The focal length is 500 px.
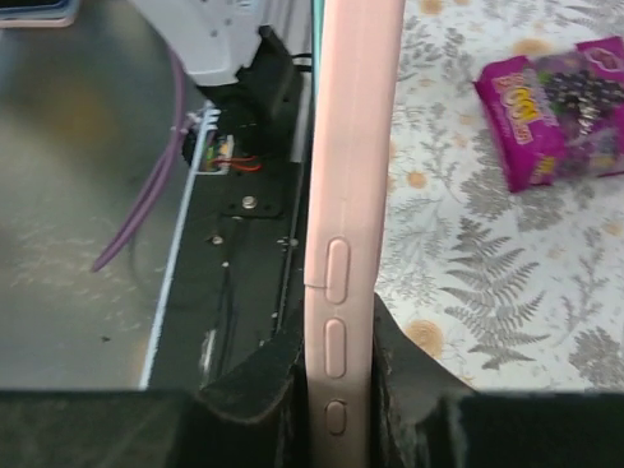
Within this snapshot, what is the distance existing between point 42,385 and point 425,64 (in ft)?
1.815

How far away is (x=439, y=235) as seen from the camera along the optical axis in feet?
1.681

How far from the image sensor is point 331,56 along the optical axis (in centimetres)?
7.8

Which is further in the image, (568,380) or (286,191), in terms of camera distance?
(286,191)

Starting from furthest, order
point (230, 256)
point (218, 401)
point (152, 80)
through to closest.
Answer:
point (152, 80) > point (230, 256) > point (218, 401)

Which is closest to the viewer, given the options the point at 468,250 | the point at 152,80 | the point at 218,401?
the point at 218,401

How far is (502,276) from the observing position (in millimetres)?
485

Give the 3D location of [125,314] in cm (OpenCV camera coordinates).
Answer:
(-19.7, 8.5, 54.0)

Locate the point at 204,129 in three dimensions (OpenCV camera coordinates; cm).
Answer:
(-12.8, -12.6, 61.5)

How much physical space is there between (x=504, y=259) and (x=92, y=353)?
435 millimetres

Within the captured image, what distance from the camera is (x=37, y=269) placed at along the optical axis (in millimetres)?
581

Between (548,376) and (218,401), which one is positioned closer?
(218,401)

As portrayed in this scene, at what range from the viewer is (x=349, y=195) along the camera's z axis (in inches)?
3.23

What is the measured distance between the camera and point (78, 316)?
54.9cm

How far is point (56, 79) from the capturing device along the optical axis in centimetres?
68.7

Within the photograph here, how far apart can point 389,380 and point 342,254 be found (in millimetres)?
22

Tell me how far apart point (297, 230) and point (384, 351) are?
0.453 metres

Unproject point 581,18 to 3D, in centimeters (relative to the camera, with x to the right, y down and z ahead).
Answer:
(32.4, -26.0, 58.1)

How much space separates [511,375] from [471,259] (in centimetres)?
11.8

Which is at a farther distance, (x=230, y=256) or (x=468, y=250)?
(x=230, y=256)

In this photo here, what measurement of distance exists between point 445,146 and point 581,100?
0.144 metres

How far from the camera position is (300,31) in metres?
0.649

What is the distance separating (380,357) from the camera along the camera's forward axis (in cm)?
9.2
